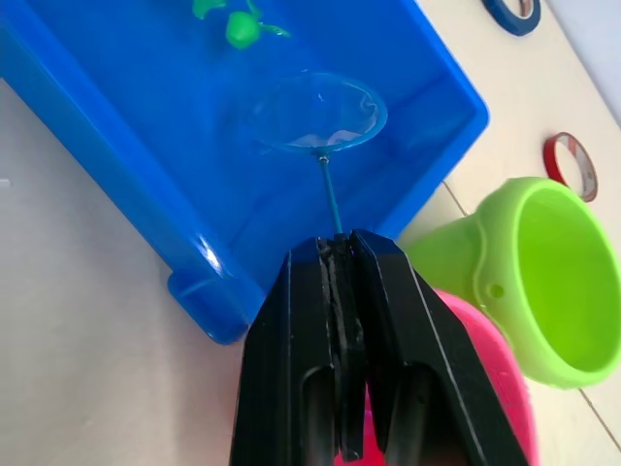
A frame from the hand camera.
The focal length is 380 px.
[request] How much is the distance from the surface at [195, 379] to the pink bucket at [506, 377] in cm? Leave out the unit.
[reply] 13.7
[request] Camera distance of the pink bucket at [506, 377] in cm? Leave out the unit.
[reply] 16.3
[request] The surface at [57, 264] — depth in cm? Leave out the unit.
[reply] 15.7
[request] Which would the camera see as farther away: the surface at [304, 282] or the surface at [227, 45]?
[reply] surface at [227, 45]
[request] How far away from the viewer does the surface at [195, 379] sit in cm? Leave out the unit.
[reply] 17.0
[request] How far is the surface at [82, 203] from me, looking through this camera in cm? Leave out the unit.
[reply] 16.6
